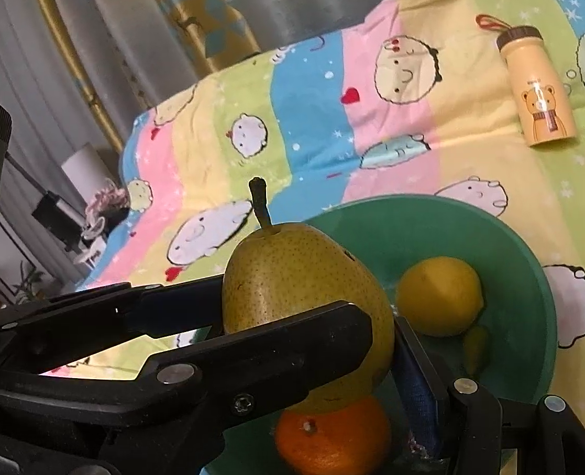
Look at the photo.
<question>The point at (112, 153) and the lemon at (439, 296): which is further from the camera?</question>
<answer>the point at (112, 153)</answer>
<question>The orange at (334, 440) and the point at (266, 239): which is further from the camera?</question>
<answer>the orange at (334, 440)</answer>
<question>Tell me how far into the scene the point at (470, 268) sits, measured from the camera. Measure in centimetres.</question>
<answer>17.6 centimetres</answer>
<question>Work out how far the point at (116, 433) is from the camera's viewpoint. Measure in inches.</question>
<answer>1.5 inches</answer>
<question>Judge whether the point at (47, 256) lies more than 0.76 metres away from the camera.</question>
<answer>yes</answer>
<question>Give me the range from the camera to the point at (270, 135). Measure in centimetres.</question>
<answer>50.8 centimetres</answer>
